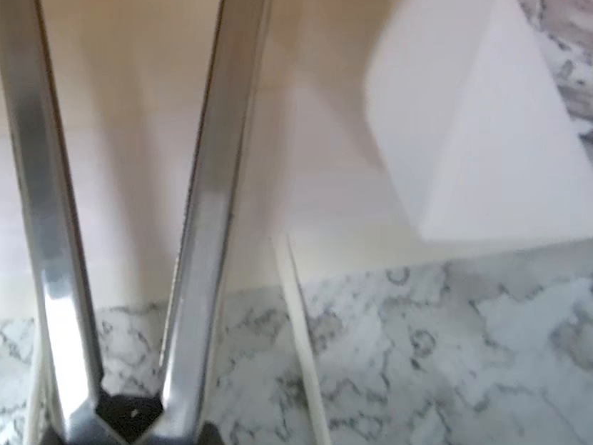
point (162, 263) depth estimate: 0.129 meters
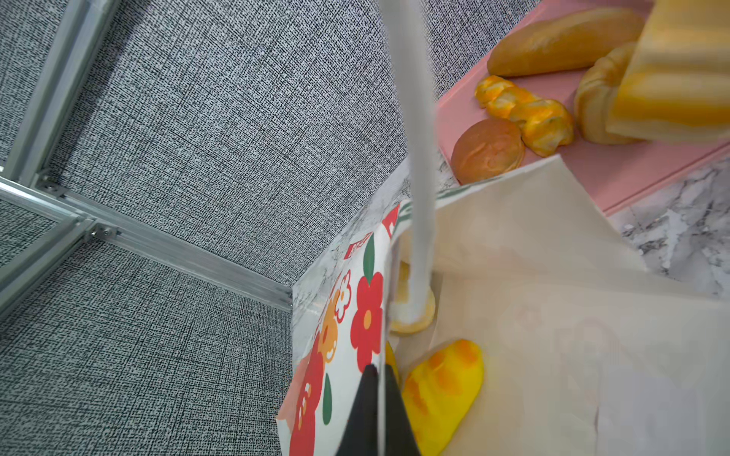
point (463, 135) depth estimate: 0.351 meters
